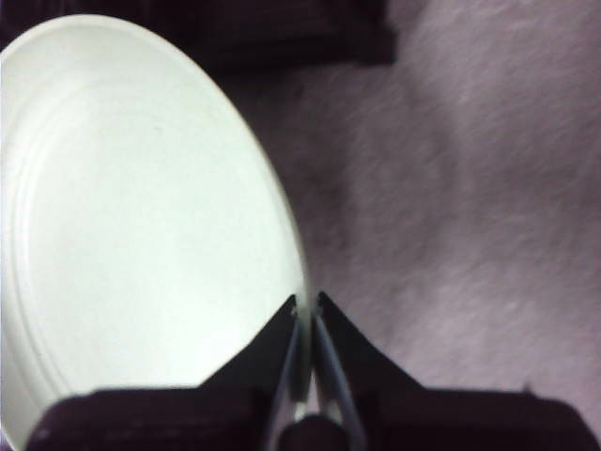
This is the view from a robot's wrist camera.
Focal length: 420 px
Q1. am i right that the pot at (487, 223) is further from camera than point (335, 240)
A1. No pot in view, so I can't say.

Q2. camera to point (4, 334) distance pls
A2. That's 20.8 cm.

Q3. How far away does the green plate at (142, 226) sit from the point where this was shot?
A3. The camera is 17.7 cm from the green plate at (142, 226).

